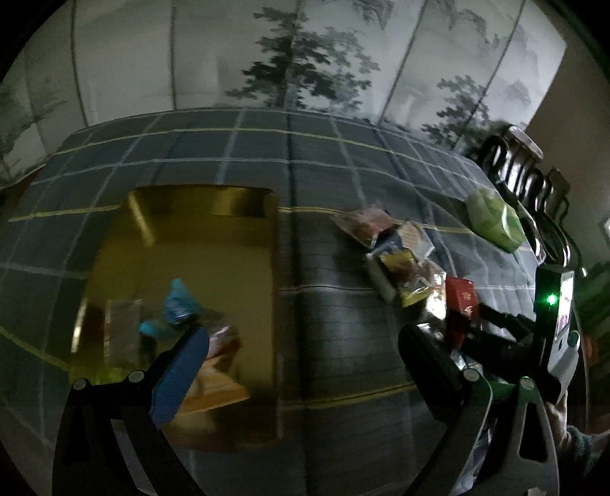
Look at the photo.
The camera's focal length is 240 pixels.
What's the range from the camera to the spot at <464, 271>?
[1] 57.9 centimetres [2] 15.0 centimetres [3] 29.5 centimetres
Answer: 3
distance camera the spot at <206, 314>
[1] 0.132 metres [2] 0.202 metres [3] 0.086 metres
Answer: 2
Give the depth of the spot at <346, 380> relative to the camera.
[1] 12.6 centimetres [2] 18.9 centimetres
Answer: 2
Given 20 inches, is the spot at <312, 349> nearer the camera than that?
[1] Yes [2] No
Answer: 1
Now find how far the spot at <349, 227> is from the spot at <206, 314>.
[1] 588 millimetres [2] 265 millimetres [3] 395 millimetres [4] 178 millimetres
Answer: 4
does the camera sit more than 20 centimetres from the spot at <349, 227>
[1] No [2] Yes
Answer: 2
